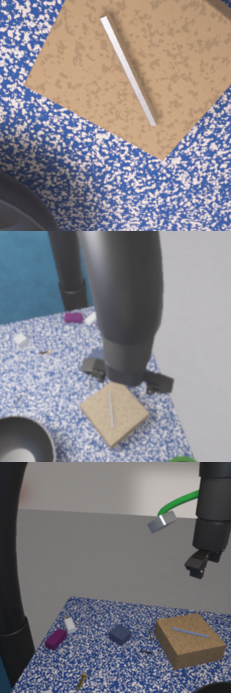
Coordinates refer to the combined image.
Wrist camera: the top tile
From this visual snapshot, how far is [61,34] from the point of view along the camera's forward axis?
0.24 m

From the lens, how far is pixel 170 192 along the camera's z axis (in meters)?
0.36

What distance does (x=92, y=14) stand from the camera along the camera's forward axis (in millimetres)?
230

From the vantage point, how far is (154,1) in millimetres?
222

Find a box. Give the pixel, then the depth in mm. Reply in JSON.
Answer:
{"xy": [154, 37], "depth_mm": 233}

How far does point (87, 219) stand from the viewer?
1.297 feet

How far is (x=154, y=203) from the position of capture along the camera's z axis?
375 millimetres

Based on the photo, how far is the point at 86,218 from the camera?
0.40 meters
